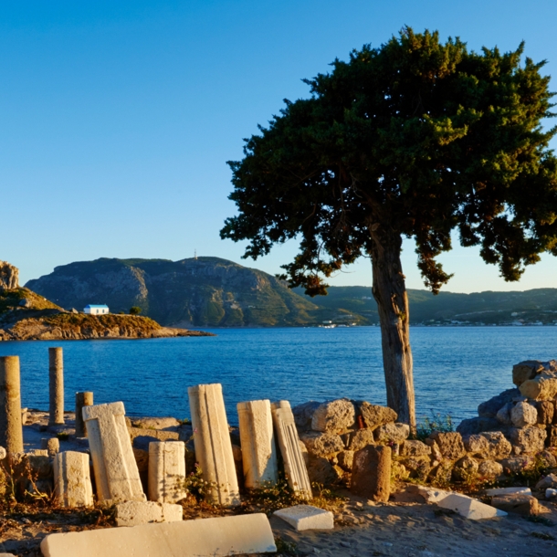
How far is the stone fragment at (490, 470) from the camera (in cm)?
903.1
